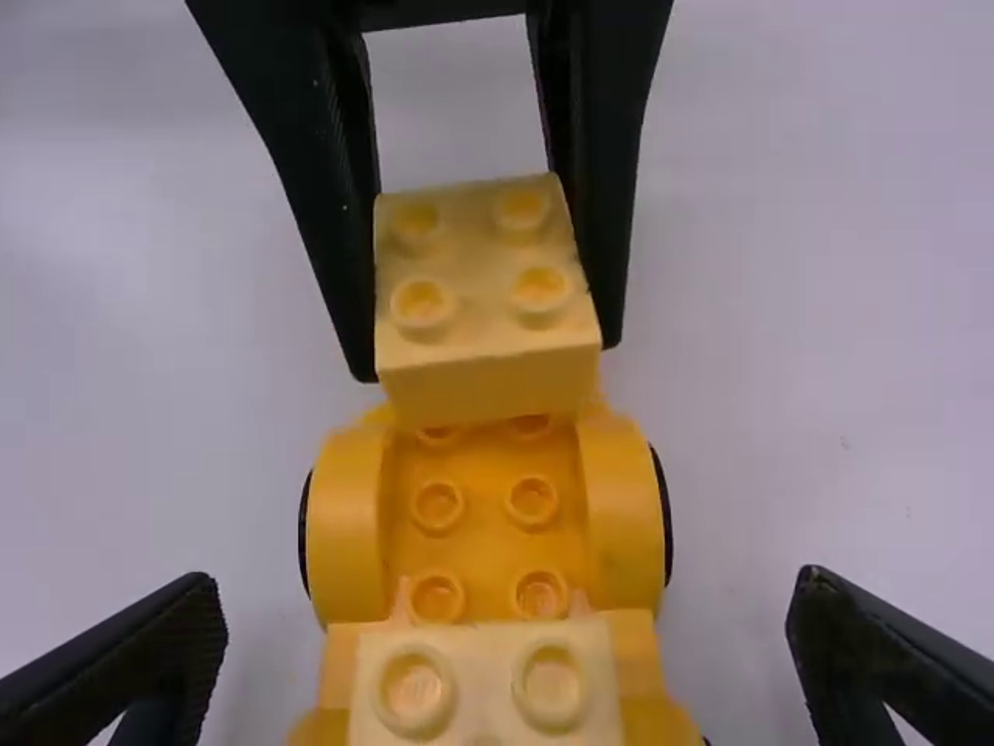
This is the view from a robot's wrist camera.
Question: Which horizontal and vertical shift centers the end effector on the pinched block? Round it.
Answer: left: 0cm and up: 5cm

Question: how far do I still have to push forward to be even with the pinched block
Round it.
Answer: approx. 2cm

